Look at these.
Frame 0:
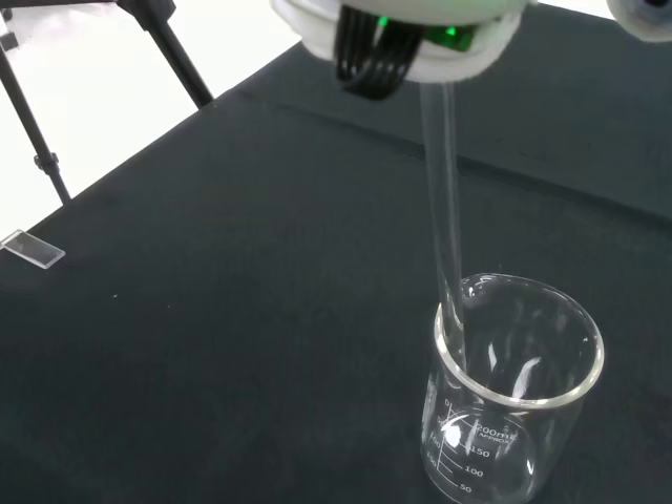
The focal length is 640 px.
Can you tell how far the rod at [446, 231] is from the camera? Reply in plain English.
About 44.3 centimetres.
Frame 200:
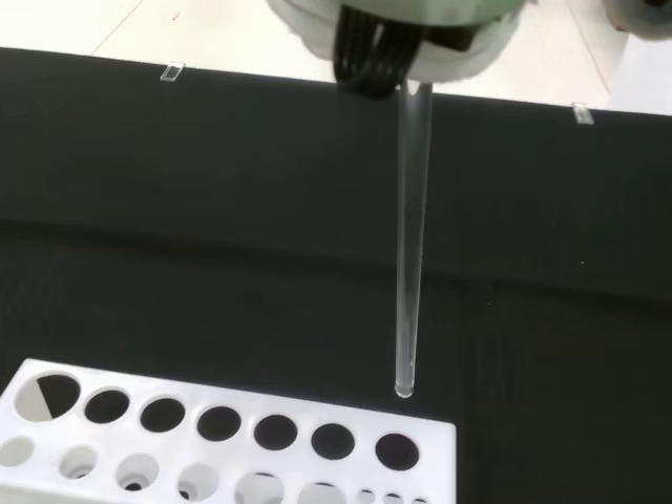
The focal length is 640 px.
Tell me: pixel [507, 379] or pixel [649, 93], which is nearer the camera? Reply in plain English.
Looks like pixel [507, 379].
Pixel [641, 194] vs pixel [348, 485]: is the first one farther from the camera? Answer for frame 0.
Yep
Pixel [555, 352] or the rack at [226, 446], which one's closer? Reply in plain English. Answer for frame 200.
Going with the rack at [226, 446].
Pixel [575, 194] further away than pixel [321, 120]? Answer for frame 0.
Nope
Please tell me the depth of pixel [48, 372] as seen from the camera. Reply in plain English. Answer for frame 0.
About 36.2 centimetres.
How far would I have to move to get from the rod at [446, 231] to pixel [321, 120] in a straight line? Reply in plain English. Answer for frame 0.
About 17.7 centimetres, straight-line.
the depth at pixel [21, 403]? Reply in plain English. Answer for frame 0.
Depth: 34.7 centimetres.
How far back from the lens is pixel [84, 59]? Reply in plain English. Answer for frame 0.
The camera is 221.8 centimetres from pixel [84, 59].
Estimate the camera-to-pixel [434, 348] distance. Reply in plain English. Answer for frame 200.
I'd estimate 47.8 centimetres.
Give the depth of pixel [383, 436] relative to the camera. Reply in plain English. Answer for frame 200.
It's roughly 32.4 centimetres from the lens.
